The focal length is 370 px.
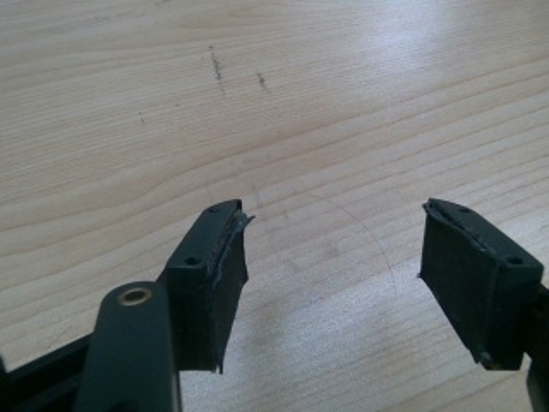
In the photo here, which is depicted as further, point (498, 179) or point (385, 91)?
point (385, 91)

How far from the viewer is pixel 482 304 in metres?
0.073

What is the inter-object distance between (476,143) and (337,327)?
0.349 ft

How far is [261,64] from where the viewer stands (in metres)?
0.203

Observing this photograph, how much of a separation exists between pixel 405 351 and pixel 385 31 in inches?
6.81

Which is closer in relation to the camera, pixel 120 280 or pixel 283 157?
pixel 120 280

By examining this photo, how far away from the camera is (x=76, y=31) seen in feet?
0.754

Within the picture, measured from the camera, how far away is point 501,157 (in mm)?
160

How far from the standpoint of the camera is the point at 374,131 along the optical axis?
0.174 meters

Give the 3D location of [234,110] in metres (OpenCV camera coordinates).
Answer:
(-0.020, -0.048, 0.187)

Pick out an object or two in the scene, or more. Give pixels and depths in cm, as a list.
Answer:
- wooden table (318, 103): 18.5 cm

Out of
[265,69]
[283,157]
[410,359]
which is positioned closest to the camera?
[410,359]

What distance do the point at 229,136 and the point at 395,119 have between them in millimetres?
80

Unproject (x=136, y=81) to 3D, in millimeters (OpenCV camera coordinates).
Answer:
(-74, -67, 204)

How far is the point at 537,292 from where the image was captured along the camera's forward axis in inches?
2.65

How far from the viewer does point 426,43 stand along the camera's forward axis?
20.2 cm

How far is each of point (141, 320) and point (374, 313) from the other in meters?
0.092

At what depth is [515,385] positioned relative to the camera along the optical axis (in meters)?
0.115
